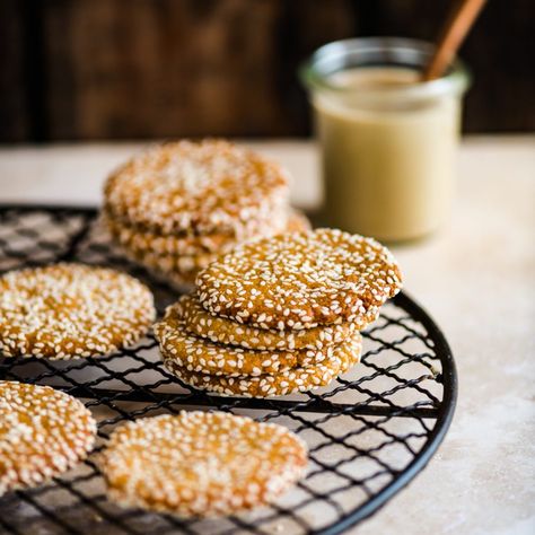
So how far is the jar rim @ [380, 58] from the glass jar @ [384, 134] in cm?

approx 6.3 centimeters

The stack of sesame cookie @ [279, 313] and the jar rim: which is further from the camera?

The jar rim lies farther out.

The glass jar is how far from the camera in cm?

The glass jar sits about 58.7 centimeters away.

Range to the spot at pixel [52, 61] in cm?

Around 71.8 centimeters.

